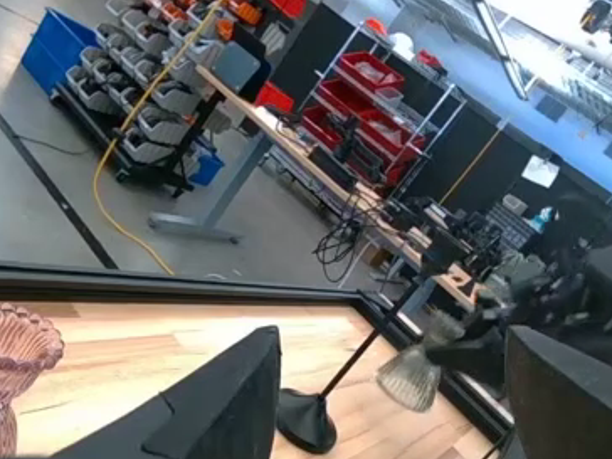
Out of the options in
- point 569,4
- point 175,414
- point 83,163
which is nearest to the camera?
point 175,414

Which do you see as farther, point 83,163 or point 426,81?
point 426,81

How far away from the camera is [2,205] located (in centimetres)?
217.4

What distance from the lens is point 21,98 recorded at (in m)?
3.20

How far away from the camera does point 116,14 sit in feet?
10.67

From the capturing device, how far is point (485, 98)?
483.1 cm

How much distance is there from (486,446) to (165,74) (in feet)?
8.45

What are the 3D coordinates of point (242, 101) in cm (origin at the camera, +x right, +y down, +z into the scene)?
(-28.9, -59.7, 262.8)

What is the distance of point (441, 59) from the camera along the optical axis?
505.4cm

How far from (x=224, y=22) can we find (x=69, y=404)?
2739mm

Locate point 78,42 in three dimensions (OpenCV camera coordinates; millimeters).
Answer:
(-1352, -1111, 3422)

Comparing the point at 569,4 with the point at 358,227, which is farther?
the point at 569,4

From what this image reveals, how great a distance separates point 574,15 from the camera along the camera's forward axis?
409.2cm

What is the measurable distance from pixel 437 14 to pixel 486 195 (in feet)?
6.09

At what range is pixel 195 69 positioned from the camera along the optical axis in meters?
2.85

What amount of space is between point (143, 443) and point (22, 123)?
3.26m

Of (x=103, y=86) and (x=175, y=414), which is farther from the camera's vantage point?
(x=103, y=86)

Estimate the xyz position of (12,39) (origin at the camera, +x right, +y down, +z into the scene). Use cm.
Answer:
(-199.2, -129.2, 393.6)

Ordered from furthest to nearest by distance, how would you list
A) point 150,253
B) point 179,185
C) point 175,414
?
point 179,185
point 150,253
point 175,414

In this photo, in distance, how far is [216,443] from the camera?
69 mm

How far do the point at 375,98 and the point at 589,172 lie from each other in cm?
192.2

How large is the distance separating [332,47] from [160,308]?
16.158 feet

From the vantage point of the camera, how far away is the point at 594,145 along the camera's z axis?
4.38 m
